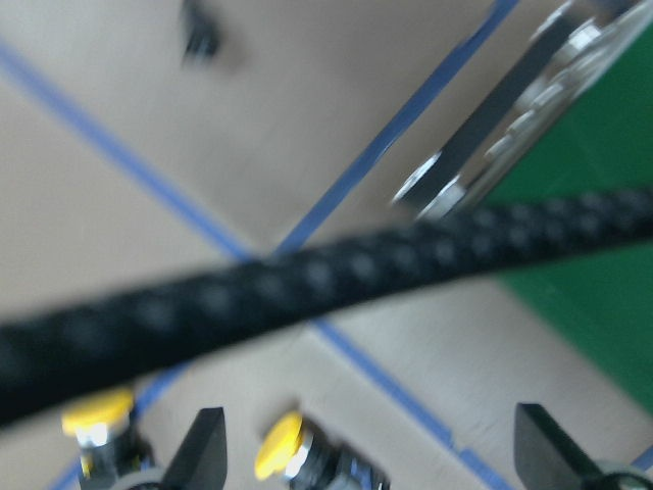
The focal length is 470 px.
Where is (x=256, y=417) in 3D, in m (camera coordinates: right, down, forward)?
(-0.045, 0.106, 0.294)

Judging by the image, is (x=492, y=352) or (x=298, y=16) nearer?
(x=298, y=16)

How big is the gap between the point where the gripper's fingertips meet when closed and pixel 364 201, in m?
0.144

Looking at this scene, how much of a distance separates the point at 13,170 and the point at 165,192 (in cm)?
9.2

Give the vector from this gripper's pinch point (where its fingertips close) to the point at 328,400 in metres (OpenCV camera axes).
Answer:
(-0.013, 0.038, 0.133)

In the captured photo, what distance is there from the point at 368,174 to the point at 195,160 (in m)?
0.102

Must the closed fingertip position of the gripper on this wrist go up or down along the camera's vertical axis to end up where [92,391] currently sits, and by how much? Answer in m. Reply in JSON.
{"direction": "up", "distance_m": 0.018}

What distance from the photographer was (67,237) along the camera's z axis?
0.940ft

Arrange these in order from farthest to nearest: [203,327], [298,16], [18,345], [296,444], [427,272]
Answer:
[296,444] > [298,16] > [427,272] > [203,327] > [18,345]

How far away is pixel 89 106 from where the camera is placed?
27.5cm

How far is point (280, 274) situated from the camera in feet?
0.564

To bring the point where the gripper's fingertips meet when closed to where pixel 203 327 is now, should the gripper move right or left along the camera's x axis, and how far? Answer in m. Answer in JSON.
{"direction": "left", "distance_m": 0.052}

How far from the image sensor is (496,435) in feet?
0.957

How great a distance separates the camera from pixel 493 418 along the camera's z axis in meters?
0.291

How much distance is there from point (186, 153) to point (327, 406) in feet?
0.574

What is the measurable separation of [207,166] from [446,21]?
0.157 m

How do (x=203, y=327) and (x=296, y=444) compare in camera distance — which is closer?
(x=203, y=327)

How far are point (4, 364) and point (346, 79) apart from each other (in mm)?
216

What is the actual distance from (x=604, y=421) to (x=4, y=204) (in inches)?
15.10

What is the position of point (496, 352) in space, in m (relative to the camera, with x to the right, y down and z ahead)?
(0.100, 0.064, 0.285)

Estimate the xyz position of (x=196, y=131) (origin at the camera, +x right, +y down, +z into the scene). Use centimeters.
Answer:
(-7.7, -6.7, 27.5)

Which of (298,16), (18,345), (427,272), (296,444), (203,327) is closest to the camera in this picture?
(18,345)

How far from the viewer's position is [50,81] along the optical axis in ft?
0.896

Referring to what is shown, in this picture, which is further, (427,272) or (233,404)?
(233,404)

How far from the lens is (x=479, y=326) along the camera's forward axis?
0.925 feet

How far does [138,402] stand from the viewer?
0.956 feet

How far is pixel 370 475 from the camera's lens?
0.293m
